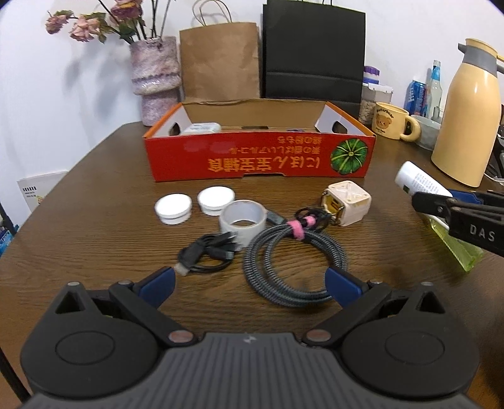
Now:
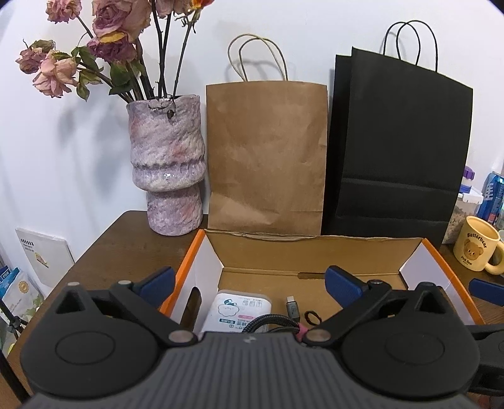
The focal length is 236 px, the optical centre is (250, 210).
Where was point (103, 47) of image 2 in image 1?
[121, 10]
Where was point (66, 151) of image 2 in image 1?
[73, 92]
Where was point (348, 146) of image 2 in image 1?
[268, 53]
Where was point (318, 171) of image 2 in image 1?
[253, 73]
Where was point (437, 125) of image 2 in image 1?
[333, 37]
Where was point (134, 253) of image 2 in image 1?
[135, 136]
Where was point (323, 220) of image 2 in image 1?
hidden
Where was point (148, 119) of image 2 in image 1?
[145, 50]
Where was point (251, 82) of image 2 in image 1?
[208, 26]
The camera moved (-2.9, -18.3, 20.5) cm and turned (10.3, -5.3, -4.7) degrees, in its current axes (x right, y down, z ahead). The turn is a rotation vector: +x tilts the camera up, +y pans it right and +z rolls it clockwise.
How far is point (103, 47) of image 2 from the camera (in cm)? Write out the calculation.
Same point in image 1: (121, 10)
Lens distortion: too large to triangulate
Estimated depth ~ 19.0 cm
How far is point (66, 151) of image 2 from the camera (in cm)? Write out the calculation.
Same point in image 1: (73, 92)
Lens distortion: too large to triangulate
Estimated depth ~ 47.8 cm
